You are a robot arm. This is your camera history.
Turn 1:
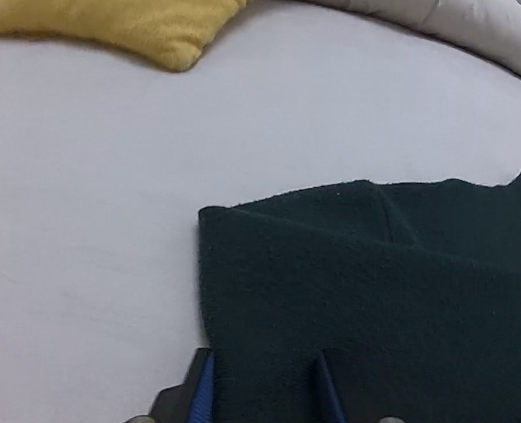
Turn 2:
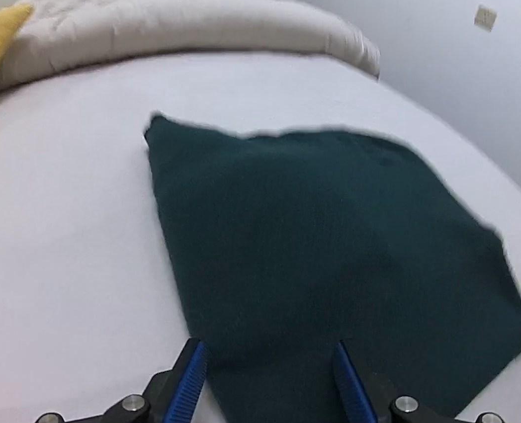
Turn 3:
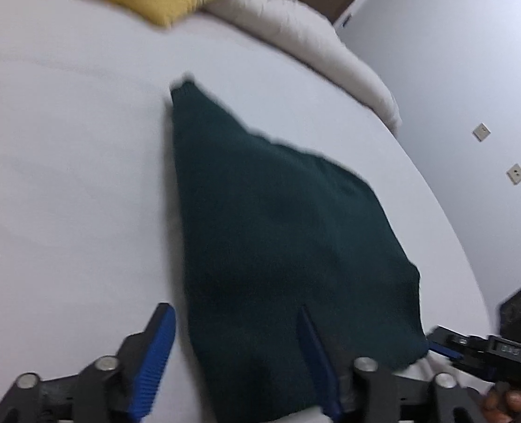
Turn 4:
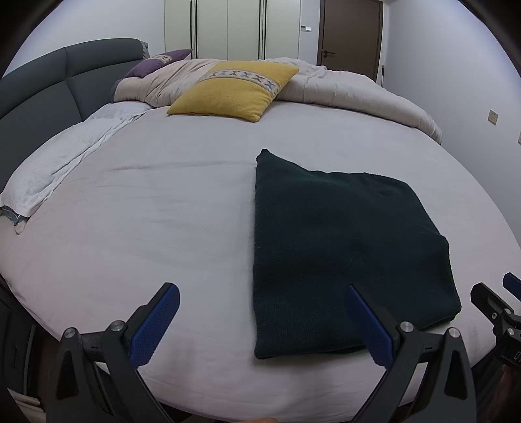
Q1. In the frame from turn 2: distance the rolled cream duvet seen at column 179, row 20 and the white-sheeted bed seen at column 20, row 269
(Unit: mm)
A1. 561 mm.

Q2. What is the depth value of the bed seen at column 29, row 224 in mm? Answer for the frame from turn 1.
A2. 162 mm.

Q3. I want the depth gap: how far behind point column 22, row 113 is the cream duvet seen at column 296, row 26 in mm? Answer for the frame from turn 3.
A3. 595 mm.

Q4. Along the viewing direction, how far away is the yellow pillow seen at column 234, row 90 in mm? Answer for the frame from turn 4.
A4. 609 mm.

